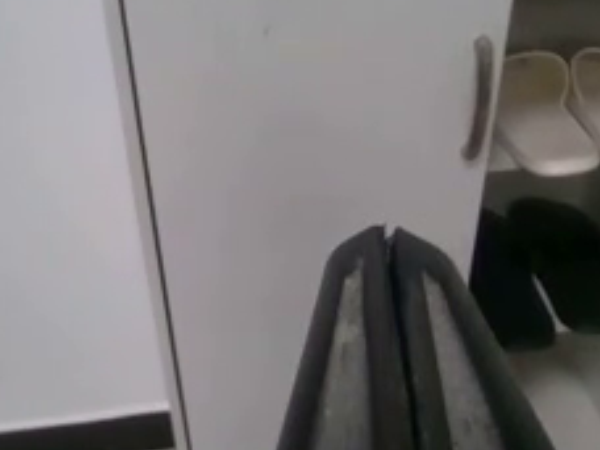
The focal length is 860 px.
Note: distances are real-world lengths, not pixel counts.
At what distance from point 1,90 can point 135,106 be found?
38.6 cm

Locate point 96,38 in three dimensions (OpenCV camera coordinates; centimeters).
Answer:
(-20.0, -18.2, 87.3)

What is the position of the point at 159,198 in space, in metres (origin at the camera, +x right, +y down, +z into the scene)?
(-0.101, -0.018, 0.630)

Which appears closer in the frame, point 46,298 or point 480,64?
point 480,64

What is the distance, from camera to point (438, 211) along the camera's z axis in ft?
2.30

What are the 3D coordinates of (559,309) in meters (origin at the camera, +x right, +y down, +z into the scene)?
(0.290, 0.095, 0.956)

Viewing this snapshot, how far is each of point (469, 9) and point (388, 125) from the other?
99mm

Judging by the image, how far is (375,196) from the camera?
2.220 feet

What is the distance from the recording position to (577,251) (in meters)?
1.01

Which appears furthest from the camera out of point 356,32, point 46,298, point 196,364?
point 46,298

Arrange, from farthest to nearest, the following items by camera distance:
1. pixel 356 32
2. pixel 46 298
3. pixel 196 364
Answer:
pixel 46 298 > pixel 196 364 > pixel 356 32

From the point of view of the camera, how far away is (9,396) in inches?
45.60

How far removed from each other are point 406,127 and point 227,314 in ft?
0.70

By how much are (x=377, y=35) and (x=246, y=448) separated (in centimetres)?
43.3

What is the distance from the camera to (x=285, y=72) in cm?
59.5

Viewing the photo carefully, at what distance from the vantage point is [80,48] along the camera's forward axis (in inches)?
34.99

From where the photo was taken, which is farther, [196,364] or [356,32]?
[196,364]

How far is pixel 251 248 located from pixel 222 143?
0.328ft

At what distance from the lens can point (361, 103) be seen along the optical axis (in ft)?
2.04

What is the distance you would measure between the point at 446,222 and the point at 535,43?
0.36 m

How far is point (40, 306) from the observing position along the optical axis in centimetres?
107.7

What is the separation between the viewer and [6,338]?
3.599 ft

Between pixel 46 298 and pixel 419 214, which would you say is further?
pixel 46 298
